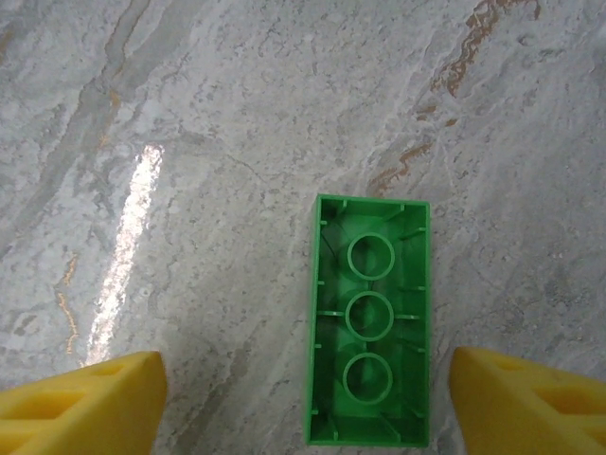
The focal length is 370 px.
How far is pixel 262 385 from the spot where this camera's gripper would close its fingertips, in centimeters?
2.8

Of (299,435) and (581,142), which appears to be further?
(581,142)

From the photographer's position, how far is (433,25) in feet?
0.452

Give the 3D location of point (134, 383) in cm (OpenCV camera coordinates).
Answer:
(-3.6, 3.3, 7.9)

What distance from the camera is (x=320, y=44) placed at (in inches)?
5.23

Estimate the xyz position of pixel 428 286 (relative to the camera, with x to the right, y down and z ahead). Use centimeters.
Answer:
(3.3, 1.6, 9.8)

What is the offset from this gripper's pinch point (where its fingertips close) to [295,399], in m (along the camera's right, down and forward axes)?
(-0.004, 0.017, 0.020)

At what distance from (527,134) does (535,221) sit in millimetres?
32

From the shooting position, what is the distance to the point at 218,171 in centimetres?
12.3

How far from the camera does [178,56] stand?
12.8cm

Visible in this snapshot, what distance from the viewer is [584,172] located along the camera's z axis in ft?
0.436

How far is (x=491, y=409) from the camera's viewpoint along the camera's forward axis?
0.074 m

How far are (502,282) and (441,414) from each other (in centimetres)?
4.7

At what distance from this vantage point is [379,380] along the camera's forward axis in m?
0.102

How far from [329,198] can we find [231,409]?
0.070m

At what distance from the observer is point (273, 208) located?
12.2cm

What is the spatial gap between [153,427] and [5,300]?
0.066 meters

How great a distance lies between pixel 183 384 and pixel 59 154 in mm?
84

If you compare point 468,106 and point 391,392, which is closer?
point 391,392

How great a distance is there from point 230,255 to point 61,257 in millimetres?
53

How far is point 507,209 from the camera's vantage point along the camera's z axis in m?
0.128

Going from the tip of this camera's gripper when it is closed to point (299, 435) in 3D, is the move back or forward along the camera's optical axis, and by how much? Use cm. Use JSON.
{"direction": "forward", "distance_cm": 1.9}

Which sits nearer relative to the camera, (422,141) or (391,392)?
(391,392)

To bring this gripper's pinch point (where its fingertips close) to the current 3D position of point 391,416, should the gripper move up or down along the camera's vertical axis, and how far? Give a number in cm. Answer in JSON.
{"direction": "down", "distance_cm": 1.9}

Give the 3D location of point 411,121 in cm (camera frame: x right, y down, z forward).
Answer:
(3.8, -3.8, 13.1)
